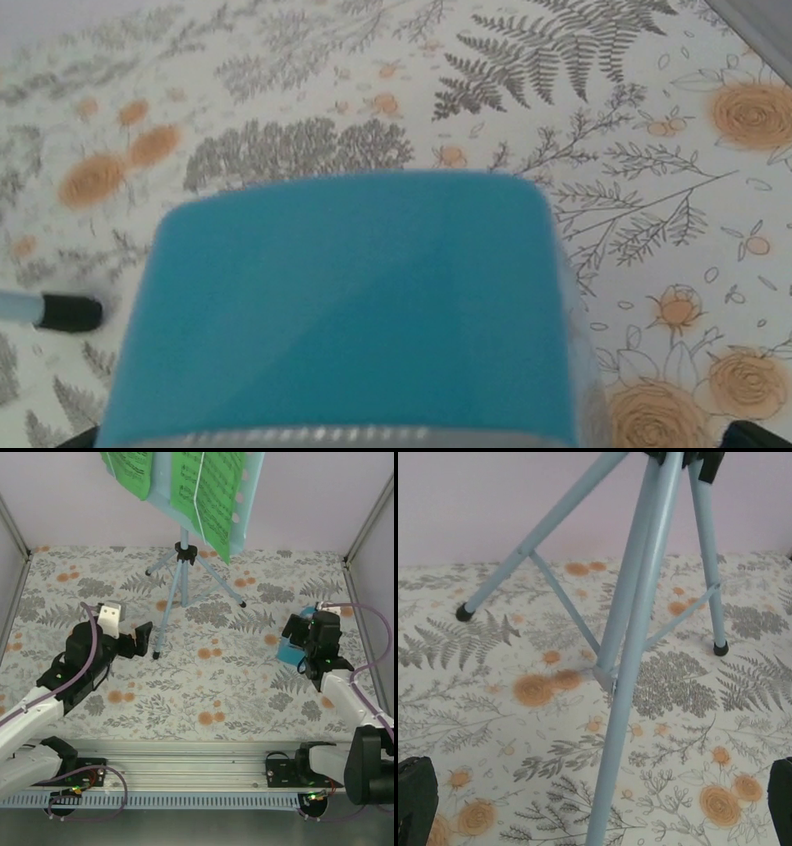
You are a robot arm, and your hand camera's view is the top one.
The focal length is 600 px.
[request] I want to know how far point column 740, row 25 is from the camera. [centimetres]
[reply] Approx. 33.1 cm
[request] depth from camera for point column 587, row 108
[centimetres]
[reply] Approx. 31.6 cm
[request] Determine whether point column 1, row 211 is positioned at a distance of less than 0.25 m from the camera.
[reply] Nope
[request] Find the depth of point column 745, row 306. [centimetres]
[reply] Approx. 23.9 cm
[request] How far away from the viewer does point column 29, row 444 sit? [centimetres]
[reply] Approx. 26.6 cm
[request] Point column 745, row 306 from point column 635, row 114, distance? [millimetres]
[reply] Approx. 115 mm
